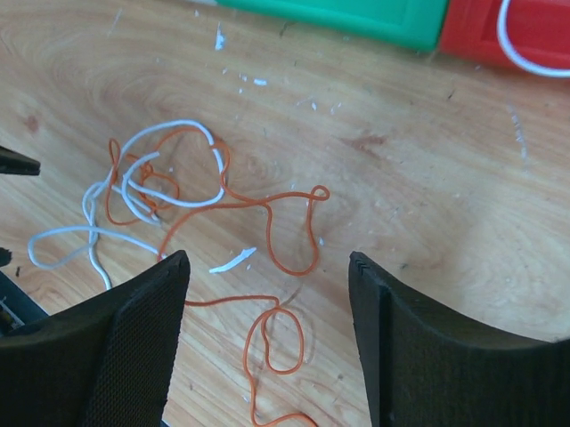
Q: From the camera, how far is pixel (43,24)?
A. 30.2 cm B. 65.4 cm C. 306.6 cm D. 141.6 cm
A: A
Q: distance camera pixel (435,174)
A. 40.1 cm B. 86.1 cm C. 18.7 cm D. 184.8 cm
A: C
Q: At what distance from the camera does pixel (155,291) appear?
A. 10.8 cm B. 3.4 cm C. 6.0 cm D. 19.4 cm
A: A
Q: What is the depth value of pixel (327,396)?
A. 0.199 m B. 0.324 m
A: A
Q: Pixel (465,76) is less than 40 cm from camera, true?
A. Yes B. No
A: A
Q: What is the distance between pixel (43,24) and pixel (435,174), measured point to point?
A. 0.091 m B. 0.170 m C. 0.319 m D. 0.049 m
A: C
